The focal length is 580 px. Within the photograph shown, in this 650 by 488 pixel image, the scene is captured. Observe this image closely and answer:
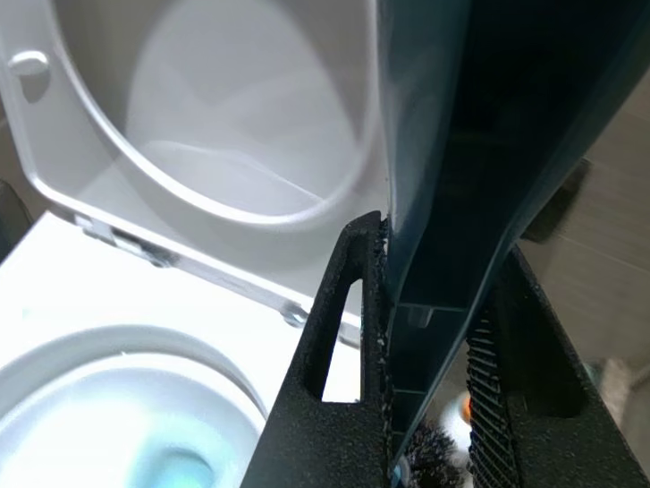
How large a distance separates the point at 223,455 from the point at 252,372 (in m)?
0.168

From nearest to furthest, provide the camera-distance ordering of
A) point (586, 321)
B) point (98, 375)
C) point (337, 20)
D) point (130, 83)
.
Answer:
point (337, 20) < point (130, 83) < point (98, 375) < point (586, 321)

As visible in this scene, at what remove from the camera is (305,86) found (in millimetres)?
368

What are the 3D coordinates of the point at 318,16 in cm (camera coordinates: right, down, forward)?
(-0.3, -12.8, 33.1)

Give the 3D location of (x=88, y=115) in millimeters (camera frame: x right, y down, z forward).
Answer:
(-172, -94, 437)

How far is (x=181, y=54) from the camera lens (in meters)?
0.395

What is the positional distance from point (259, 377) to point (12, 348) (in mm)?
214

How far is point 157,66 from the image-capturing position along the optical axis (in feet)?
1.344

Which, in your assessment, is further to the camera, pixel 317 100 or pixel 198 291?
pixel 198 291

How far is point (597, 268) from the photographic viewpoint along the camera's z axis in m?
0.739

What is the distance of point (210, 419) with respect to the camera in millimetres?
604

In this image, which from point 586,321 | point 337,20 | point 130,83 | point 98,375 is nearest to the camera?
point 337,20

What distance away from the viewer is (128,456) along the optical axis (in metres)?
0.615

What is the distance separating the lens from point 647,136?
1.880ft

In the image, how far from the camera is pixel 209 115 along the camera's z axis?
41.9 cm

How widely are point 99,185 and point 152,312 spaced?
0.391 feet

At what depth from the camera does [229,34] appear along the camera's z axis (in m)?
0.368

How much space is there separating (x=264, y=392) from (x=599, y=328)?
0.565 meters

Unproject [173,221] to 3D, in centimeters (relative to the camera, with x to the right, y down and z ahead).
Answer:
(-12.7, -1.8, 49.4)

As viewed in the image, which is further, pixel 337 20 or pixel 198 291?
pixel 198 291

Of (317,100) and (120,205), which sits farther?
(120,205)

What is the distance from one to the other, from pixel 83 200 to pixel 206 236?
130 millimetres

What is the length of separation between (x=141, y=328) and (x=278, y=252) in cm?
16.4
